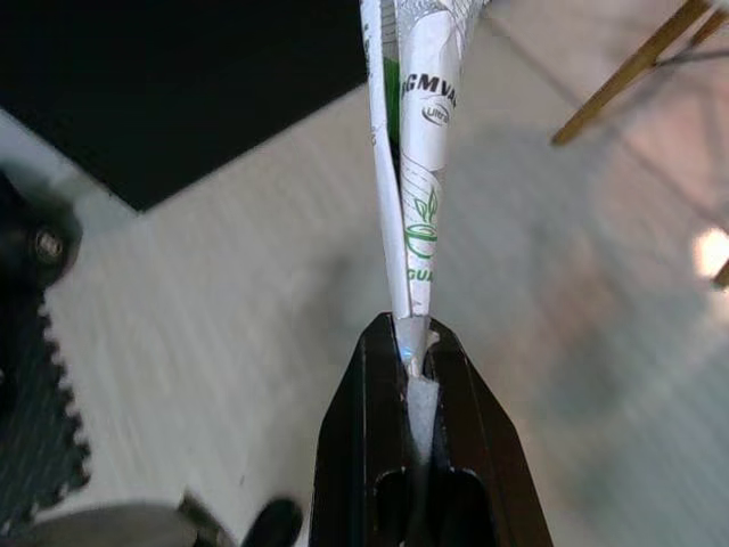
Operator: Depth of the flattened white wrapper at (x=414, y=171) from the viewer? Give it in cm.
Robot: About 8.0 cm.
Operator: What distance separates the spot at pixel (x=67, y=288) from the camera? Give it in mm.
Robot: Around 840 mm.
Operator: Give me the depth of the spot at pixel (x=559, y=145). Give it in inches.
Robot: Close to 31.7 in.
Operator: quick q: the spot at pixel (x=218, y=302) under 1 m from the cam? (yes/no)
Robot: Yes
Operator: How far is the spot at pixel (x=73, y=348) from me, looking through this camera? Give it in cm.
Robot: Roughly 79.3 cm from the viewpoint.
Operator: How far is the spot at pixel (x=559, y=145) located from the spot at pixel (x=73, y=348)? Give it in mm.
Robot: Estimated: 913 mm.
